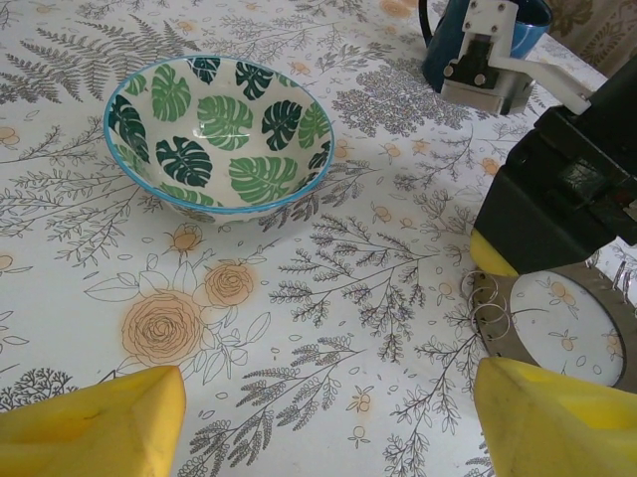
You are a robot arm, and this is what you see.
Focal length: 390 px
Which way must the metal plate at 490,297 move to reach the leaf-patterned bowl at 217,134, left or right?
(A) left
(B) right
A
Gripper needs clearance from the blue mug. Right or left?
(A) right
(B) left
B
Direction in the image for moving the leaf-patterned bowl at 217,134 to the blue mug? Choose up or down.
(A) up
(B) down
A
